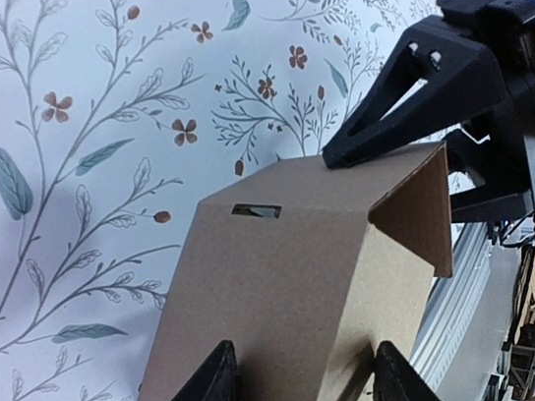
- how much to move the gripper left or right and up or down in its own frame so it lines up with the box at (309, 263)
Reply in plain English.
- Aligning the claw with the box at (309, 263) in the end effector's frame takes 0.1 centimeters right and 2.8 centimeters up.
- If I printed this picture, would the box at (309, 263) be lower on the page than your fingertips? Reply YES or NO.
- NO.
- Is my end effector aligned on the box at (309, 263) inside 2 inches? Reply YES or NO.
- YES
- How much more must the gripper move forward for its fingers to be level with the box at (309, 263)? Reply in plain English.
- The fingertips would draw even with the box at (309, 263) after a forward move of 1.3 centimeters.
